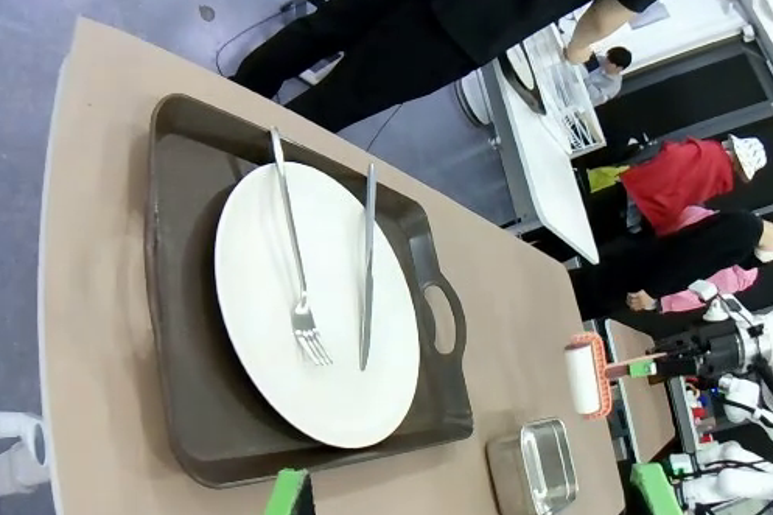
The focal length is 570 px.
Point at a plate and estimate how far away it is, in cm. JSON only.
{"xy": [318, 308], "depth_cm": 47.7}
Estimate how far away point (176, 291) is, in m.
0.36
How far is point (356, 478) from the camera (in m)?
0.47
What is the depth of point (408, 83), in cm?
119.7
